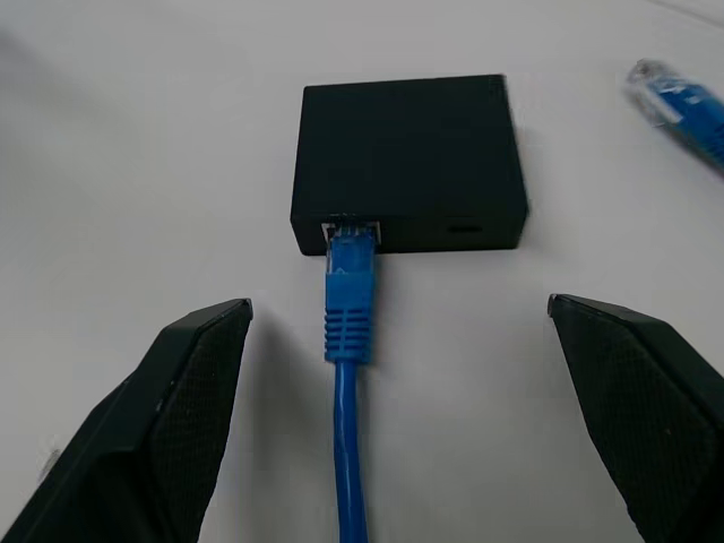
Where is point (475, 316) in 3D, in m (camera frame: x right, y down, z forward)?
(0.029, 0.011, 0.110)

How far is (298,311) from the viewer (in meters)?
0.114

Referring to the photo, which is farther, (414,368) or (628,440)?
(414,368)

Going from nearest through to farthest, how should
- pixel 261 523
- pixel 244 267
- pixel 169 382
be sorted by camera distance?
pixel 169 382
pixel 261 523
pixel 244 267

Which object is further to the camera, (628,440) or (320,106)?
(320,106)

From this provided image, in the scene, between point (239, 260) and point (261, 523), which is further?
point (239, 260)

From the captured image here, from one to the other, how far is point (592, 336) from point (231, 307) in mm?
69

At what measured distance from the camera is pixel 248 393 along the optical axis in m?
0.105

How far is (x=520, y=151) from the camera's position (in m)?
0.133

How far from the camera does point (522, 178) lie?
108 millimetres

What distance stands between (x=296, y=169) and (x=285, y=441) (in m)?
0.066

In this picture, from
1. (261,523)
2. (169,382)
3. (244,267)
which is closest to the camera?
(169,382)

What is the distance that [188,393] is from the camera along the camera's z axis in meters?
0.067

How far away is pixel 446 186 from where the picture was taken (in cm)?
10.8

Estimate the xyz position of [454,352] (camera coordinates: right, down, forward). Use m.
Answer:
(0.023, 0.019, 0.106)

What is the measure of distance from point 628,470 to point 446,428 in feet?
0.118

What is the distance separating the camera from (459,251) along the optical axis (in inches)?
4.67

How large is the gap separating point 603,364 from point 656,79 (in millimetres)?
105

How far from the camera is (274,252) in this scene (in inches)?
4.83

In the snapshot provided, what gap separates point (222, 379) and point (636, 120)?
14.0cm

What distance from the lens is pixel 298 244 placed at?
117 mm

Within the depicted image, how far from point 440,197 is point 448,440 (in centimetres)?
5.5

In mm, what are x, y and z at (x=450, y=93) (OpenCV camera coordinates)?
(26, -48, 122)
